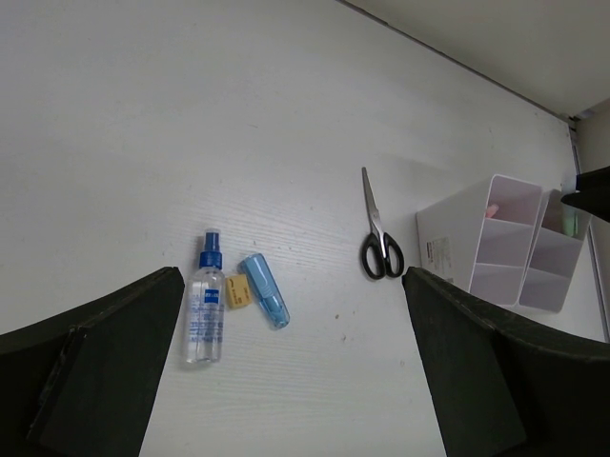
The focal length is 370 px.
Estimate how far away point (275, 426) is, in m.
0.378
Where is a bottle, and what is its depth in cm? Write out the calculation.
Pixel: (206, 285)
Endpoints: (204, 362), (206, 232)
Size in the image = √((206 - 204)² + (362 - 232)²) = 130 px
True size ≈ 12.7 cm
Distance from the camera = focal length × true size / size in the image = 370 × 12.7 / 130 = 36.1 cm
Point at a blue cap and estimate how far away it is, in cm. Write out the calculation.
Pixel: (254, 267)
Endpoints: (248, 257), (287, 324)
Size in the image = √((287 - 248)² + (324 - 257)²) = 78 px
True size ≈ 8.3 cm
Distance from the camera = focal length × true size / size in the image = 370 × 8.3 / 78 = 39.4 cm
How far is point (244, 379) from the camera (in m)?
0.376
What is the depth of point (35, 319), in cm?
31.3
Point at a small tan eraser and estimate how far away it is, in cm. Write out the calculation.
Pixel: (238, 289)
Endpoints: (235, 276), (240, 307)
Size in the image = √((240 - 235)² + (307 - 276)²) = 31 px
True size ≈ 3.2 cm
Distance from the camera = focal length × true size / size in the image = 370 × 3.2 / 31 = 38.2 cm
